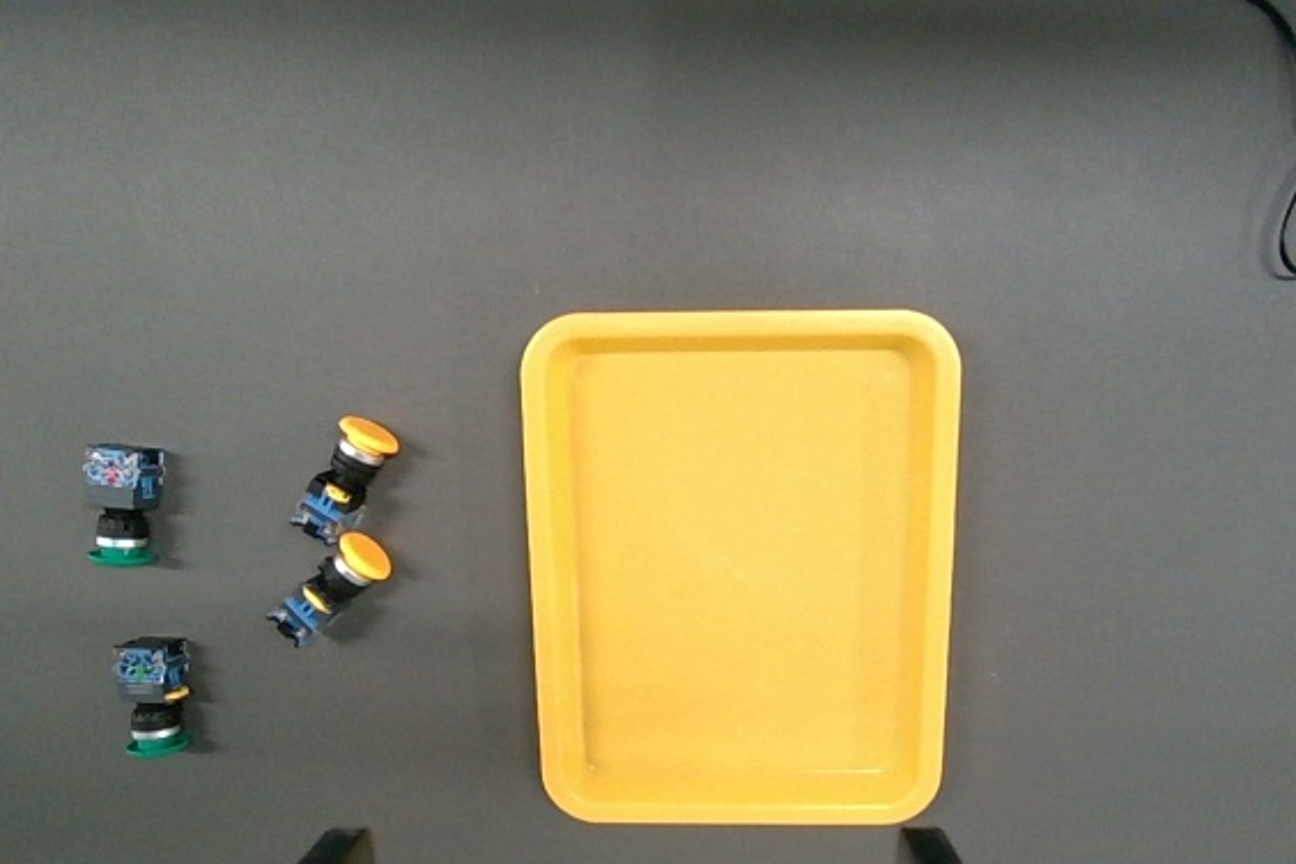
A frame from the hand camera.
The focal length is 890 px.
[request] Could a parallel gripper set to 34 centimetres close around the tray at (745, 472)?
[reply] yes
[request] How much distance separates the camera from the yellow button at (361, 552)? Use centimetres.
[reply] 58.0 centimetres
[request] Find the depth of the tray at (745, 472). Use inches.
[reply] 22.6 inches
